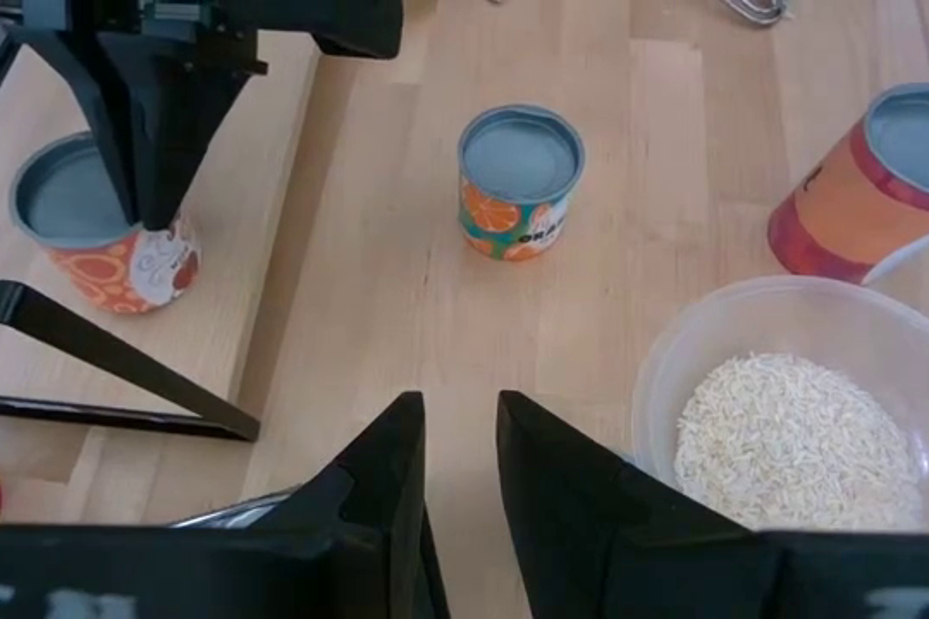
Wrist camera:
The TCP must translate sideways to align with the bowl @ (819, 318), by 7 inches right.
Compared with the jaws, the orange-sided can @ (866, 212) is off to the right.
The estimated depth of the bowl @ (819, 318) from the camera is 10 inches.
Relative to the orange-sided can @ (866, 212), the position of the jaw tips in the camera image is lower.
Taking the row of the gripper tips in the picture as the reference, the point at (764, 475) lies below it.
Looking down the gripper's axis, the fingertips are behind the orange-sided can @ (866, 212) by 6 inches.
